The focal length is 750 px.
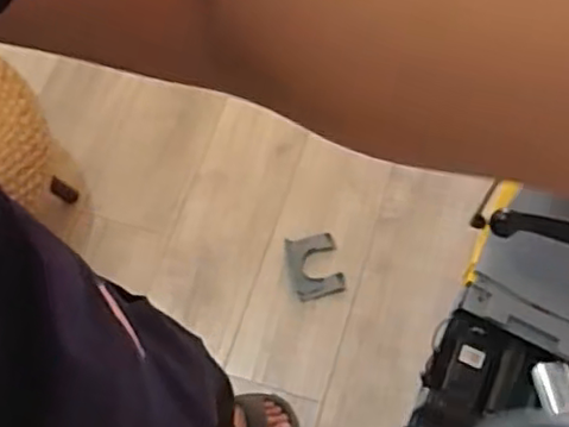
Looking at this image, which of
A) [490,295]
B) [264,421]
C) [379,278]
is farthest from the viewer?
[379,278]

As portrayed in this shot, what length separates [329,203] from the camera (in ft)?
4.97

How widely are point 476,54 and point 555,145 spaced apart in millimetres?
37

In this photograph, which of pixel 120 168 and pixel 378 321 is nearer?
pixel 378 321

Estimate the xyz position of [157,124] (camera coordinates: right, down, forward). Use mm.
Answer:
(-270, -188, 1625)

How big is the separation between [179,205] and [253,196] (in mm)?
152

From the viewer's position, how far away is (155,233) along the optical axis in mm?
1530

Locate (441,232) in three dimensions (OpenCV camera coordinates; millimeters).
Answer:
(306, 38, 1448)

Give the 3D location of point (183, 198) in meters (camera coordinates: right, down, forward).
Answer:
(-0.207, -0.030, 1.557)

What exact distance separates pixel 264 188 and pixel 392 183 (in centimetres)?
26.4

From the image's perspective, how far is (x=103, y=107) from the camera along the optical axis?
163.2cm

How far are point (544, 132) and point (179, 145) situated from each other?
1.43 metres

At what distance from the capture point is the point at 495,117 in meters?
0.22

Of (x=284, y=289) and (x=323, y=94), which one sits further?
(x=284, y=289)

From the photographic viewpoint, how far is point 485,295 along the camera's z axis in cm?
114.5

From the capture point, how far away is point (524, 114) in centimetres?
21.0

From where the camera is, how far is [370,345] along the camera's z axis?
1.40m

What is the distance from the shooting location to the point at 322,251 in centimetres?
148.2

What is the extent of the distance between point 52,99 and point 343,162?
2.064 ft

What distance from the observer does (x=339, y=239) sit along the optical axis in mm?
1488

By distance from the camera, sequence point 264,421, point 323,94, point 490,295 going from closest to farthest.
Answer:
point 323,94 → point 490,295 → point 264,421

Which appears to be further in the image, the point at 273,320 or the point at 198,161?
the point at 198,161

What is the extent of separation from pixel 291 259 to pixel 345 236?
0.12m
